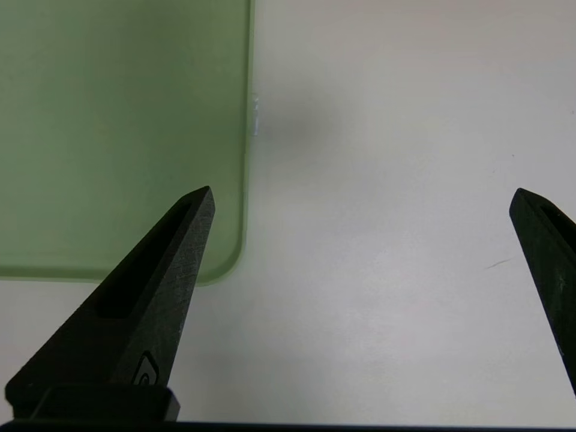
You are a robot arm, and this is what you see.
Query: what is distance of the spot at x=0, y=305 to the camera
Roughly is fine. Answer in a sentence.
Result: Relative to the camera, the spot at x=0, y=305 sits at a depth of 12 inches.
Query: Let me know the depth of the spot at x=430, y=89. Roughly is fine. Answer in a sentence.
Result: The distance from the camera to the spot at x=430, y=89 is 11 inches.
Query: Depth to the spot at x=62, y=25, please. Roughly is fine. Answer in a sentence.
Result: The z-distance from the camera to the spot at x=62, y=25 is 11 inches.
